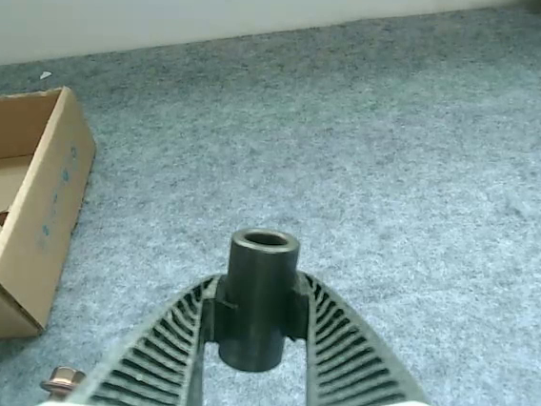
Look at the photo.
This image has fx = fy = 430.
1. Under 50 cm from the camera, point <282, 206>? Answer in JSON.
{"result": true}
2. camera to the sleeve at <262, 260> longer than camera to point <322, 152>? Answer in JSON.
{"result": false}
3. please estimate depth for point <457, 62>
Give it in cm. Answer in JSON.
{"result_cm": 36.5}
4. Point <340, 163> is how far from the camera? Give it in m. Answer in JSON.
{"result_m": 0.294}
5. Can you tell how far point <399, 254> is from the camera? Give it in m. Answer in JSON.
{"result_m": 0.240}
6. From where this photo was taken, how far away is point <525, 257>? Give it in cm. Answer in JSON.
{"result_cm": 23.2}
